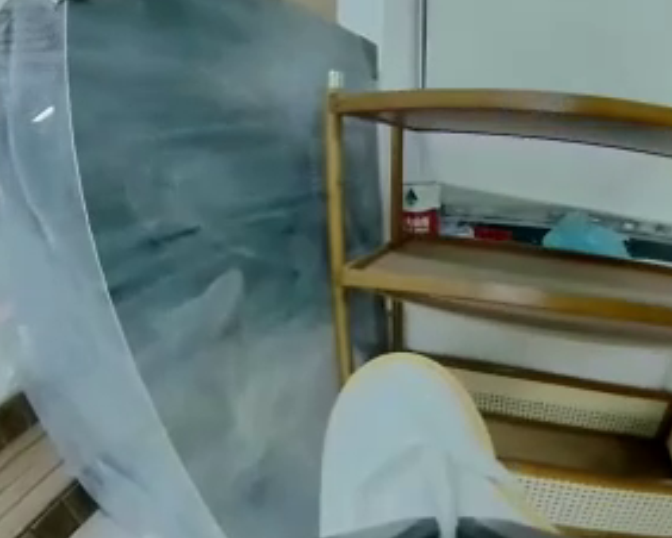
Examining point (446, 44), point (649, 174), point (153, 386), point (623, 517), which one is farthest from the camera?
point (446, 44)

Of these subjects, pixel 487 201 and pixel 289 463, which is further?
pixel 487 201

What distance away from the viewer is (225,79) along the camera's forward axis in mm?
351

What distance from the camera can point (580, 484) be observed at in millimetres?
388

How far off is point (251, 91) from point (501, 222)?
0.610 meters

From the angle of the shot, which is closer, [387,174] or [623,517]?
[623,517]

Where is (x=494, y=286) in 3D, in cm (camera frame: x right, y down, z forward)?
(18.5, 1.8, 39.5)

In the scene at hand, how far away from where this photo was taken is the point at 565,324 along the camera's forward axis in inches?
14.69

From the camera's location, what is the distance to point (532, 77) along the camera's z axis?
66.6 centimetres

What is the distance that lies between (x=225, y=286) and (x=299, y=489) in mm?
330

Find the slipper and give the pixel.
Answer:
(396, 443)

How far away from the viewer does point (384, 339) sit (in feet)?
2.553

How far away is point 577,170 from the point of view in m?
0.665

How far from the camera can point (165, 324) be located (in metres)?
0.317

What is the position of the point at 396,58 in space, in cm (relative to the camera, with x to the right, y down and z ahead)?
(10.3, -43.0, 69.2)

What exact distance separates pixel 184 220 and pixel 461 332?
0.613 metres

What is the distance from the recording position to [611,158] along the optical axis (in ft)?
2.049

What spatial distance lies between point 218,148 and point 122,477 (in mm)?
401
